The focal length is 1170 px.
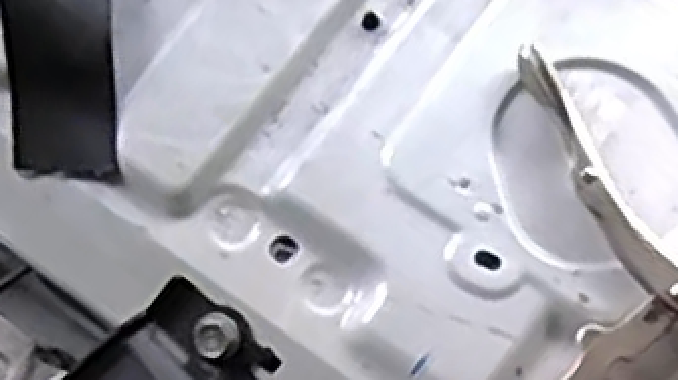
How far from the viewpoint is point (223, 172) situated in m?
0.503

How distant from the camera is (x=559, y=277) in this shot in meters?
0.468

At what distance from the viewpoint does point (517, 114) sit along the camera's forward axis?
1.626 ft

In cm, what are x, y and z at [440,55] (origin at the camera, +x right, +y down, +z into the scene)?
(4.4, -5.8, 51.0)

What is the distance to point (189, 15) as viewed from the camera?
531 millimetres

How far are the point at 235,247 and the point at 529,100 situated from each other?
0.455ft

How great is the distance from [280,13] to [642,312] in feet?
0.676

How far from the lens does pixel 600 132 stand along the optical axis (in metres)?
0.495

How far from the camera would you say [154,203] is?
0.501m

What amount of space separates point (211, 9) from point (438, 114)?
11.4cm

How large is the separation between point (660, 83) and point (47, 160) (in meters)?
0.265

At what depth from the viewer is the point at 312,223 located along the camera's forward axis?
490 mm

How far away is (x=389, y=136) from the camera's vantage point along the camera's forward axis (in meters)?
0.498

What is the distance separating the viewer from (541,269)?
1.544 ft

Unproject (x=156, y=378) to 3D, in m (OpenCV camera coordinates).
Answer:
(-0.074, 0.077, 0.474)

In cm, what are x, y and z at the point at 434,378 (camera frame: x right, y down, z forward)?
(3.8, 7.6, 46.3)

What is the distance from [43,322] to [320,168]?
0.189 metres
